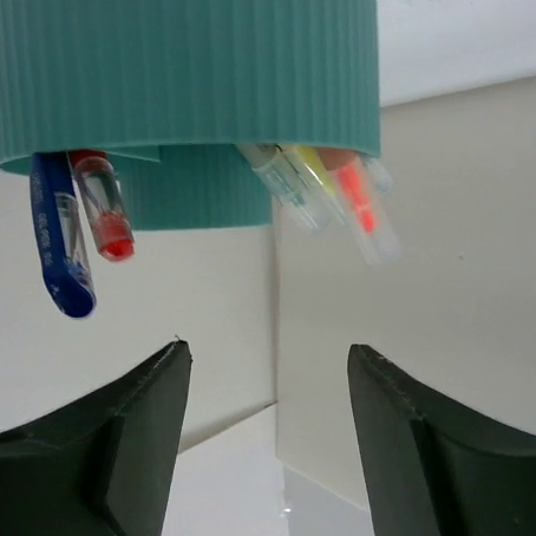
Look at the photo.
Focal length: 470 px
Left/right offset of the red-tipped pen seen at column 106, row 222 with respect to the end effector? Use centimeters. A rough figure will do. Left: 4 centimeters.
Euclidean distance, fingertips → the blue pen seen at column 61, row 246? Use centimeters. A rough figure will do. Around 7 centimeters.
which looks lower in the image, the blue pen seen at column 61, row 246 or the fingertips The fingertips.
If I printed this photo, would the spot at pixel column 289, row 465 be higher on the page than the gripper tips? No.
